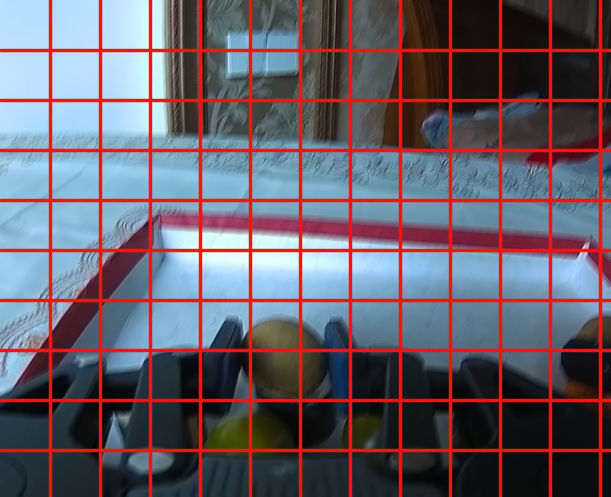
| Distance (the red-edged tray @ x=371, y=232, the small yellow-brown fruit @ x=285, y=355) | 16.7 cm |
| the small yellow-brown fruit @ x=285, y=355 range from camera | 13.7 cm |
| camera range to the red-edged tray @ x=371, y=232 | 29.0 cm |
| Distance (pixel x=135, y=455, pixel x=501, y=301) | 26.1 cm |
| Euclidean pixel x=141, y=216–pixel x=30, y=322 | 15.4 cm |
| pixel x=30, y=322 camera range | 22.8 cm |
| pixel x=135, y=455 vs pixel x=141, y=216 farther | Pixel x=141, y=216 |
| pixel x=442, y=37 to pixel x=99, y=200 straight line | 105.8 cm |
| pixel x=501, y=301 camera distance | 27.1 cm |
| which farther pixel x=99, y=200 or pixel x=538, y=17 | Pixel x=538, y=17 |
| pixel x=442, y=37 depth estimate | 109.2 cm |
